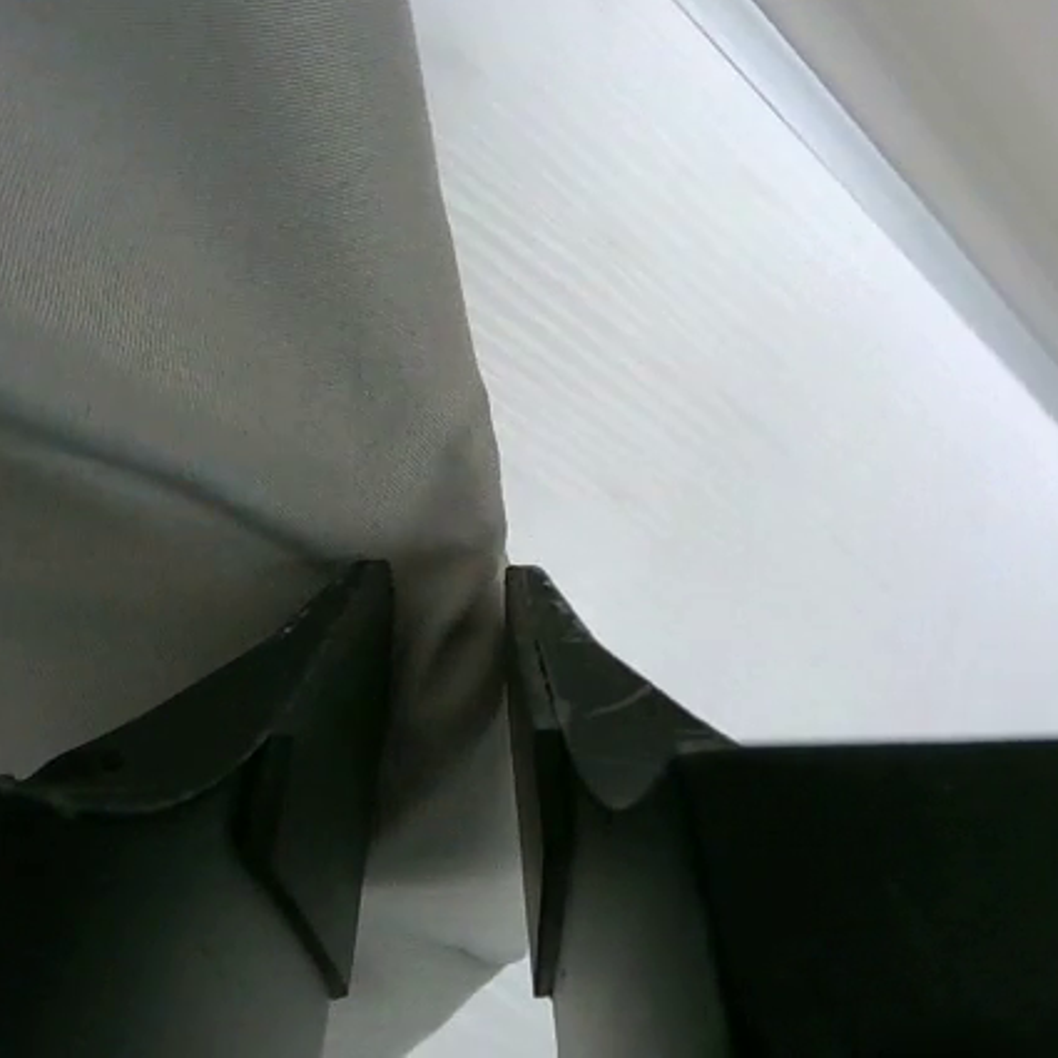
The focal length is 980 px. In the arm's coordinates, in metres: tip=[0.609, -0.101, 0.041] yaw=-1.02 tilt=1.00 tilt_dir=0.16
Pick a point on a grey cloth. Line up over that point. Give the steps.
Grey cloth: pixel (80, 285)
Spot straight below the gripper: (434, 575)
Error right in the image ≈ -0.052 m
Error up in the image ≈ 0.042 m
Image right, in the arm's axes = (cos(yaw), sin(yaw)) = (cos(-1.02), sin(-1.02)) = (0.523, -0.852)
Image up, in the arm's axes = (-sin(yaw), cos(yaw)) = (0.852, 0.523)
Move = error right · image right + error up · image up = -0.052 · (0.523, -0.852) + 0.042 · (0.852, 0.523) = (0.009, 0.066) m
New position = tip + move = (0.609, -0.101) + (0.009, 0.066) = (0.618, -0.035) m
Length of the move = √(0.009² + 0.066²) = 0.067 m
Lined up to begin with (within 0.02 m)? 0.067 ≥ 0.02, so no
